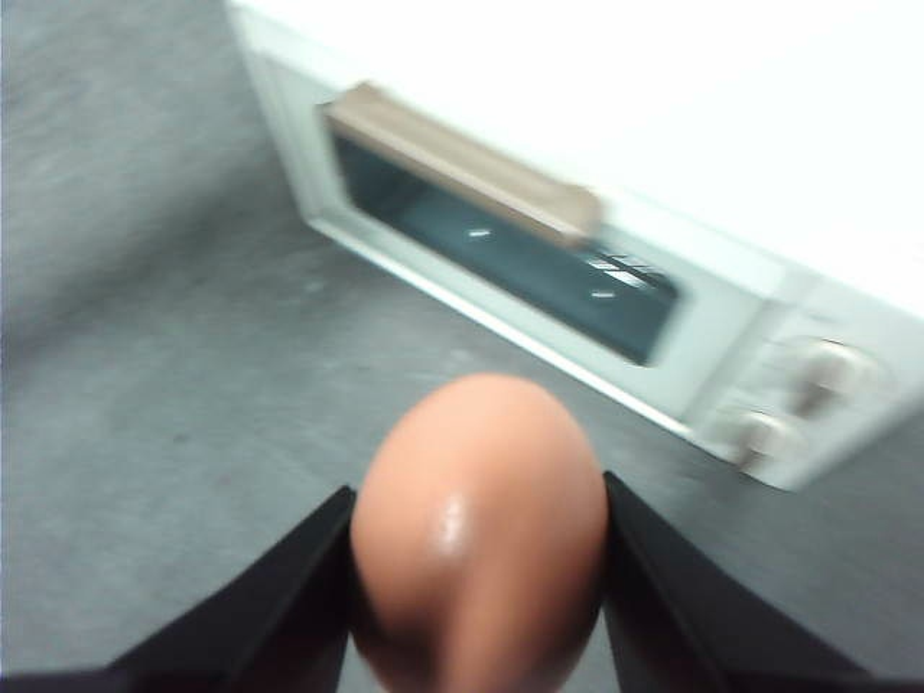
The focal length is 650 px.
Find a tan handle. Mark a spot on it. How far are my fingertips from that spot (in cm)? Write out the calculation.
Where the fingertips would meet: pixel (478, 500), depth ≈ 12.3 cm
Tan handle: pixel (556, 210), depth ≈ 27.4 cm
Ahead = object depth - fingertip depth = 27.4 - 12.3 = 15.1 cm
Right of the fingertips ≈ 3.4 cm
Down from the fingertips ≈ -8.6 cm
Distance = sqrt(ahead^2 + right^2 + down^2) = sqrt(15.1^2 + 3.4^2 + (-8.6)^2) = 17.7 cm
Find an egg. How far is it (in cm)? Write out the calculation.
Location: (480, 523)
Edge pixels: (351, 533), (605, 533)
Apparent span = 605 - 351 = 254 px
True span ≈ 3.8 cm
Depth = focal length * true span / apparent span = 650 * 3.8 / 254 = 9.7 cm
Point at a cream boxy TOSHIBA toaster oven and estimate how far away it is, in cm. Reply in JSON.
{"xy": [672, 201], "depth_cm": 25.8}
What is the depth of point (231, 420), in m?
0.425
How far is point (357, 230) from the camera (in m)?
0.450
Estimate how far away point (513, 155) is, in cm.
28.6
